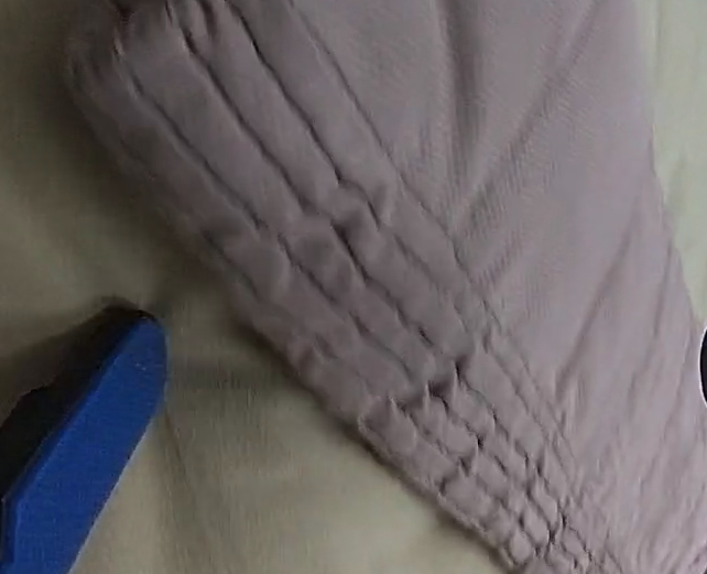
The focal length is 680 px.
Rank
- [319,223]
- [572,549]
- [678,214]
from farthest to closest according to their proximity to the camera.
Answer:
[678,214] → [572,549] → [319,223]

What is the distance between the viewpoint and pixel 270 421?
0.120m

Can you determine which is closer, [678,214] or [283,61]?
[283,61]

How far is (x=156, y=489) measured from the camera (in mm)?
109

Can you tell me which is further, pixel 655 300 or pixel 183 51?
pixel 655 300

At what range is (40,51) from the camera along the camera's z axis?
0.081 m

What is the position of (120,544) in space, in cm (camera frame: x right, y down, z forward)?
(-3.9, 4.5, 10.5)

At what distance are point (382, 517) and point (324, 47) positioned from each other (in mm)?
104

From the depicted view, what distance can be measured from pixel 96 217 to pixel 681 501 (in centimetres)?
31.2

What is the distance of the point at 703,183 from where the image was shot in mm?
347

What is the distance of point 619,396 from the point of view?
19.5cm

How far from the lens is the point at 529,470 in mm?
159

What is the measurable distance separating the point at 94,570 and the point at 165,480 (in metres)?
0.021

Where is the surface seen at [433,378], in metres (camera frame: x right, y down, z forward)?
(0.014, 0.017, 0.123)

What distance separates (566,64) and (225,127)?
0.229 ft

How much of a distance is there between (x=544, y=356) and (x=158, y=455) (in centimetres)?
8.3

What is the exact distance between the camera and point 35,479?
0.074m

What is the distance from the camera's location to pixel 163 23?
6.9 centimetres

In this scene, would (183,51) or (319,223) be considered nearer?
(183,51)

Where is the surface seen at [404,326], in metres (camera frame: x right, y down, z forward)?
(0.008, 0.007, 0.112)

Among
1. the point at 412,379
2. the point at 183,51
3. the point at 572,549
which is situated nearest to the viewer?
the point at 183,51

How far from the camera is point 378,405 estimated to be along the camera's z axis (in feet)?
0.405

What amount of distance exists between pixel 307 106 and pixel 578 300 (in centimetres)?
9.4
